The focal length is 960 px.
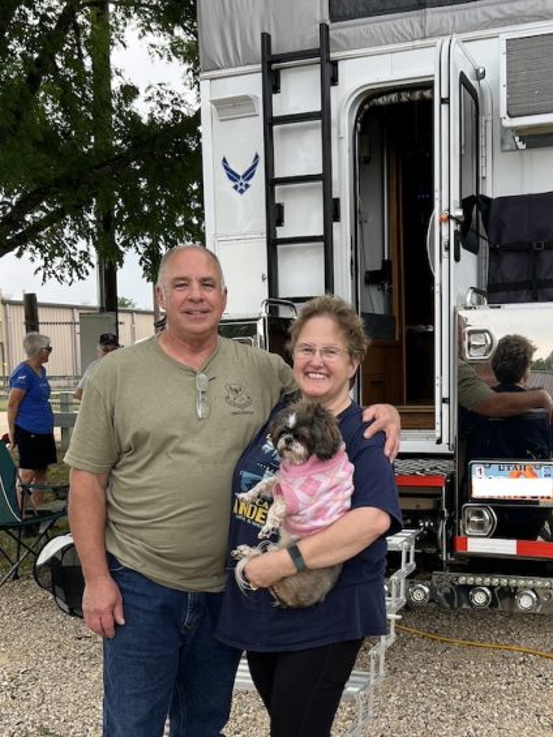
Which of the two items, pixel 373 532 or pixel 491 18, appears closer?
pixel 373 532

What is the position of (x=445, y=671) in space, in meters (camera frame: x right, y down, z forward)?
(0.82, 1.47, 4.49)

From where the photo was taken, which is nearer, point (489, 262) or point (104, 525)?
point (104, 525)

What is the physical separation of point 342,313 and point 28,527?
5.09m

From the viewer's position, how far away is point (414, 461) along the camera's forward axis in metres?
4.22

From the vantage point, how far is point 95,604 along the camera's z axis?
2.46 metres

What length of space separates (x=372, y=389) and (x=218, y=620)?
3.60 meters

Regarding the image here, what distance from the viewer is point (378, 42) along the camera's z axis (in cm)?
476

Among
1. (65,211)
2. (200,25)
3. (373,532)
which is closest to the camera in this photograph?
(373,532)

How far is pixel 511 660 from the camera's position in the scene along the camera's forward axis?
15.1ft

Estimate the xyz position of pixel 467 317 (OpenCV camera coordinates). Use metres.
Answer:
(0.78, -0.20, 3.90)

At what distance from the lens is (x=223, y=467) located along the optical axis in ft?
8.24

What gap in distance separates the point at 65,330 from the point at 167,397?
34.1 metres

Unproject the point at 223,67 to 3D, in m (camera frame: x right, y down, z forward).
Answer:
(-0.26, -1.53, 5.17)

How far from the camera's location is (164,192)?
946 centimetres

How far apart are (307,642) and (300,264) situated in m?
2.92

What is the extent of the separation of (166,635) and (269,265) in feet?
8.94

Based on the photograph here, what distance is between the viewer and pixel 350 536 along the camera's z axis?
7.48 feet

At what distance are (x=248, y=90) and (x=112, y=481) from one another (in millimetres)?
3061

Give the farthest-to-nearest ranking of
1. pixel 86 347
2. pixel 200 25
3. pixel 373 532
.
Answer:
pixel 86 347, pixel 200 25, pixel 373 532

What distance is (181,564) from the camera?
2.51 metres

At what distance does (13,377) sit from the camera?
8918 millimetres
